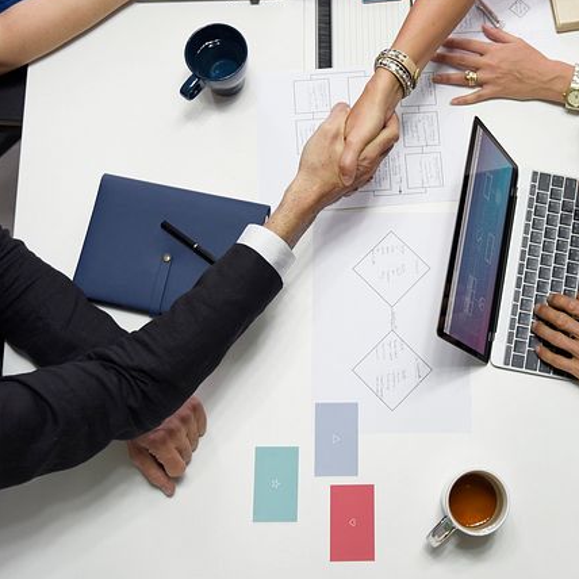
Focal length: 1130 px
| camera-to-laptop keyboard at (551,260) distance | 1.4 m |
| measured depth of the navy blue notebook | 1.4 m |
| direct distance the laptop keyboard at (551,260)–the navy blue notebook at (149,248) | 0.5 m |
| the paper with flowchart at (386,322) distance from viewpoint | 1.4 m |
| point (175,172) observed depth | 1.5 m |
| point (553,264) camera distance | 1.4 m |
| viewer distance to point (394,357) | 1.4 m |
